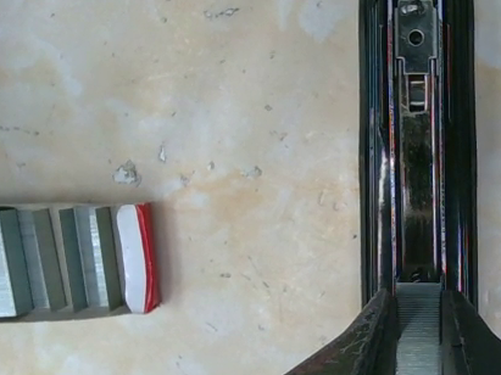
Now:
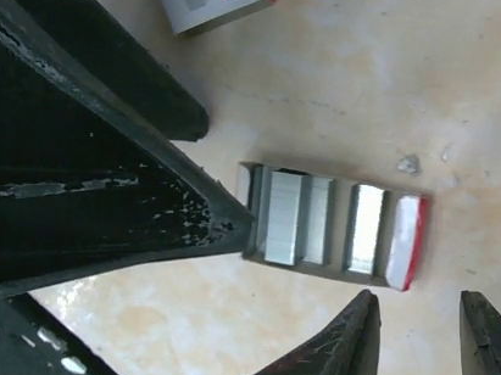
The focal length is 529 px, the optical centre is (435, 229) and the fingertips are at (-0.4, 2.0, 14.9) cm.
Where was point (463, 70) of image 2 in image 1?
[156, 59]
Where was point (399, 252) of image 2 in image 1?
[131, 272]
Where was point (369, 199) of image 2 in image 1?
[83, 220]
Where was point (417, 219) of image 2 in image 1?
[142, 231]
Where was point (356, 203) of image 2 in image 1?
[74, 229]
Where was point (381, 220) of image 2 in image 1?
[103, 241]
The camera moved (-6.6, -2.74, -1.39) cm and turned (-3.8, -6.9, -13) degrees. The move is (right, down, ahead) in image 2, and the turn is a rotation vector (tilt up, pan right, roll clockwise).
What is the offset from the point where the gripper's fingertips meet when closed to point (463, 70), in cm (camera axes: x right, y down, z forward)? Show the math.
Same point in image 1: (156, 59)
Lens distortion: small
Corrected for the turn = (156, 59) rotated by (3.8, 6.9, 13) degrees = (273, -21)
Shift in x = 273 - 463 = -190 px
Pixels from centre = 273 - 435 = -162 px
Depth = (focal length * move right - pixels from centre * move ahead) / shift = (529 * (-6.6) - (-162) * (-1.39)) / (-190) = (-3491.4 - 225.18) / (-190) = -3716.58 / (-190) = 19.6 cm
Right of the camera = (x - centre x) * depth / focal length = (463 - 435) * 19.6 / 529 = 1.0 cm
Down from the camera = (y - centre y) * depth / focal length = (70 - 229) * 19.6 / 529 = -5.9 cm
From the fingertips = (right, down, depth) - fingertips = (1.0, -5.9, 19.6) - (-0.4, 2.0, 14.9) = (1.4, -7.9, 4.7) cm
Between the fingers? no
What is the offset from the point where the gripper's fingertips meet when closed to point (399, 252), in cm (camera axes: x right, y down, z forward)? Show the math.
Same point in image 1: (131, 272)
Lens distortion: small
Corrected for the turn = (131, 272) rotated by (3.8, 6.9, 13) degrees = (212, 177)
Shift in x = 212 - 399 = -187 px
Pixels from centre = 212 - 435 = -223 px
Depth = (focal length * move right - pixels from centre * move ahead) / shift = (529 * (-6.6) - (-223) * (-1.39)) / (-187) = (-3491.4 - 309.97) / (-187) = -3801.37 / (-187) = 20.3 cm
Right of the camera = (x - centre x) * depth / focal length = (399 - 435) * 20.3 / 529 = -1.4 cm
Down from the camera = (y - centre y) * depth / focal length = (252 - 229) * 20.3 / 529 = 0.9 cm
From the fingertips = (right, down, depth) - fingertips = (-1.4, 0.9, 20.3) - (-0.4, 2.0, 14.9) = (-1.0, -1.1, 5.4) cm
Between the fingers? no
